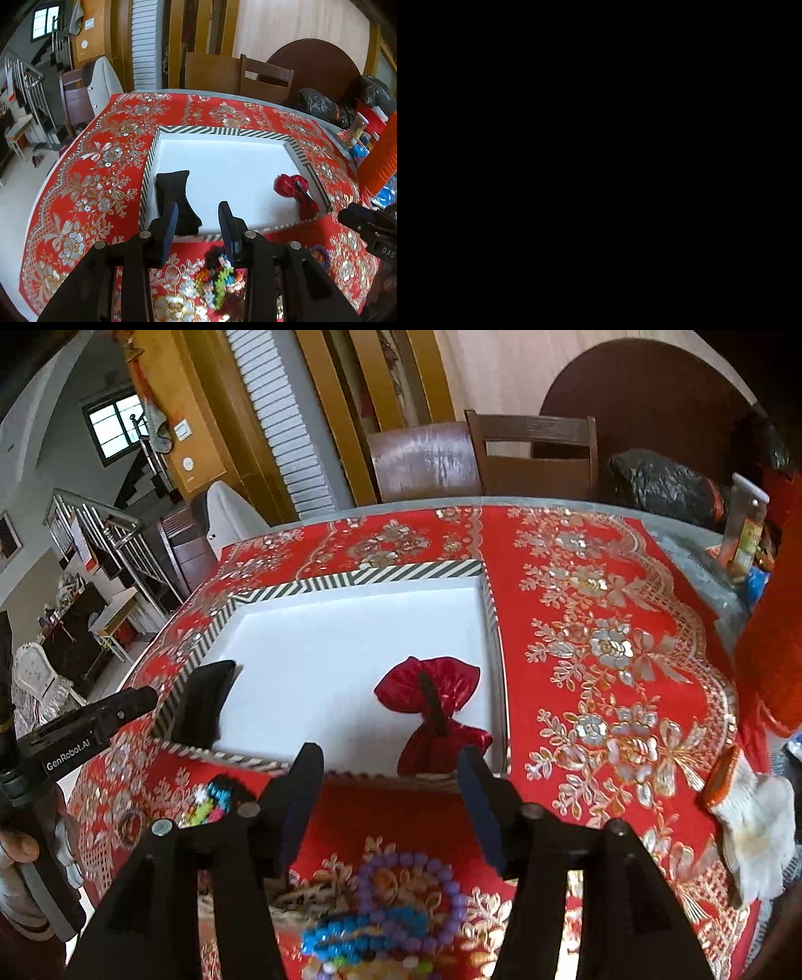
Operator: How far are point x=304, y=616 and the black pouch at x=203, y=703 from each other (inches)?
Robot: Around 6 inches
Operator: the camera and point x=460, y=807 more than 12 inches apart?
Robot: Nope
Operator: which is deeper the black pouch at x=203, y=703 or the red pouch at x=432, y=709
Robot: The black pouch
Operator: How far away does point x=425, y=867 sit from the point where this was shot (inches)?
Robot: Around 6 inches
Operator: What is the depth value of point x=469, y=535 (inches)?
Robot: Around 16 inches
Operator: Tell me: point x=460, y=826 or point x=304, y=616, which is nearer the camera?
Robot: Point x=460, y=826
